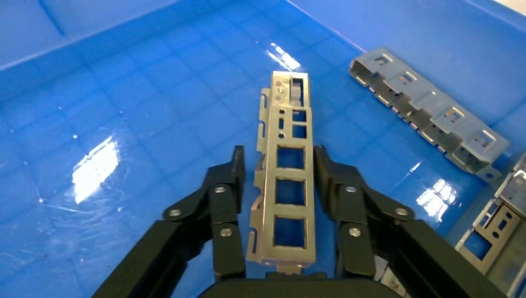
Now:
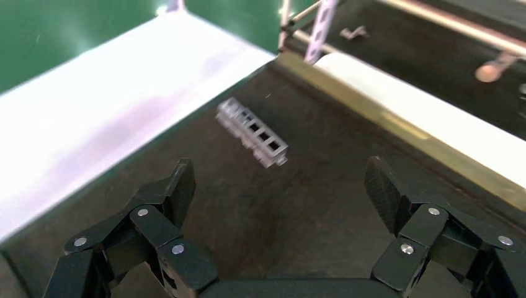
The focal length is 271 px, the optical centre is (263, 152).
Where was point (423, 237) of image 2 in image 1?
on the gripper
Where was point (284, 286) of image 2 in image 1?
on the gripper
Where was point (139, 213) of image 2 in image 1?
on the gripper
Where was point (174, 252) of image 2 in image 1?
on the gripper
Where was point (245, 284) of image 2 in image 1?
on the gripper
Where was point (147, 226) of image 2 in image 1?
on the gripper
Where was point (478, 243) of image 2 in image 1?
on the gripper
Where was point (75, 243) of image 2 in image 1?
on the gripper
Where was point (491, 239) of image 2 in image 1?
on the gripper
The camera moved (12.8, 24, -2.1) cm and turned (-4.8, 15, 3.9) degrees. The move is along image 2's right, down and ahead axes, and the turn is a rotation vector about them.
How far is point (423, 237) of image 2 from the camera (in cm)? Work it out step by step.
Same point in image 1: it moves with the camera, so can't triangulate
Depth by eye ≈ 8.8 cm
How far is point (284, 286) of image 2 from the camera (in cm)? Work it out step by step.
Same point in image 1: it moves with the camera, so can't triangulate
Depth by eye ≈ 6.9 cm
